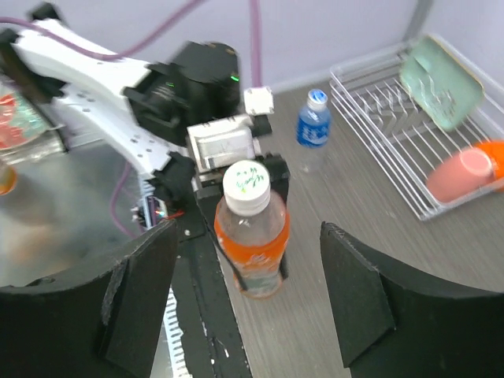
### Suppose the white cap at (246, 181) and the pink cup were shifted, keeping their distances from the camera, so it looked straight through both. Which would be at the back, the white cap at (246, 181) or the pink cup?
the pink cup

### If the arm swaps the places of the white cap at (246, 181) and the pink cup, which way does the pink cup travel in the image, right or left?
left

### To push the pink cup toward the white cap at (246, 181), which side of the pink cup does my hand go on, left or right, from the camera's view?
right

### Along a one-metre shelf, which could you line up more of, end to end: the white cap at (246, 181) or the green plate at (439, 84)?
the white cap

